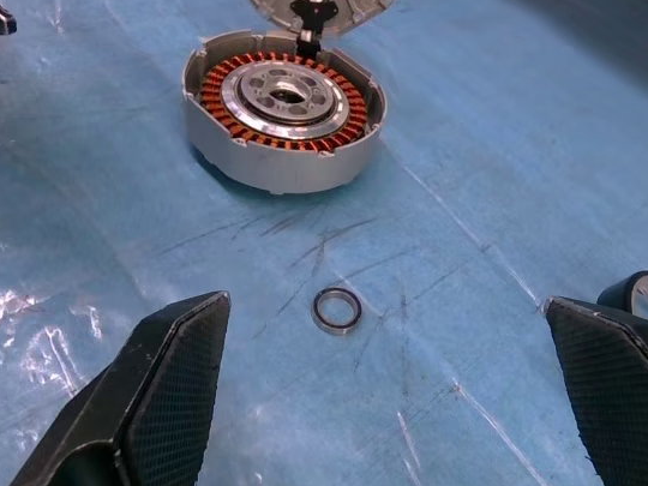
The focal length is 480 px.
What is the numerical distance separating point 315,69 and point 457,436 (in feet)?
0.57

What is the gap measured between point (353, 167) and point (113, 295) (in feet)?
0.37

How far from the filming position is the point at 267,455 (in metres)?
0.15

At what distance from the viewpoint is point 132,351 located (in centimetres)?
7.3

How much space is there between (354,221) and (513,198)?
92 mm

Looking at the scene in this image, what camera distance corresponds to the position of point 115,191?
0.657ft

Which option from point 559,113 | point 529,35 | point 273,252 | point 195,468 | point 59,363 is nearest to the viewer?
point 195,468

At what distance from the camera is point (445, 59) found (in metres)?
0.32

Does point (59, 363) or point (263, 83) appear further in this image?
point (263, 83)

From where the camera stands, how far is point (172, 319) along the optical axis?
0.268 feet

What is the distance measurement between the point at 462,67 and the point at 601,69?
0.439 feet

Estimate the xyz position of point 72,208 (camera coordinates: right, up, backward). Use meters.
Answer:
(-0.101, 0.014, -0.191)

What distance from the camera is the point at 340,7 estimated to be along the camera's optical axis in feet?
0.73

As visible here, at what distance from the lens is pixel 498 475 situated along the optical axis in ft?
0.51

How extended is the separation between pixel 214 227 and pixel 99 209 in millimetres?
46

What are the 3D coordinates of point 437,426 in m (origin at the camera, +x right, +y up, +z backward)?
(0.040, -0.064, -0.162)

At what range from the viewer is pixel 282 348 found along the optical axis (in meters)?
0.17

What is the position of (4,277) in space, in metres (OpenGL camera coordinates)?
(-0.113, -0.012, -0.168)

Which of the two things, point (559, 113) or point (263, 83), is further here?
point (559, 113)

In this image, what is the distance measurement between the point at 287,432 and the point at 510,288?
4.63 inches

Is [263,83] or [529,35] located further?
[529,35]

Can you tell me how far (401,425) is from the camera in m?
0.16

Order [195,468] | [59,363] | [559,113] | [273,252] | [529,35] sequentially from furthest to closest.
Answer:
1. [529,35]
2. [559,113]
3. [273,252]
4. [59,363]
5. [195,468]
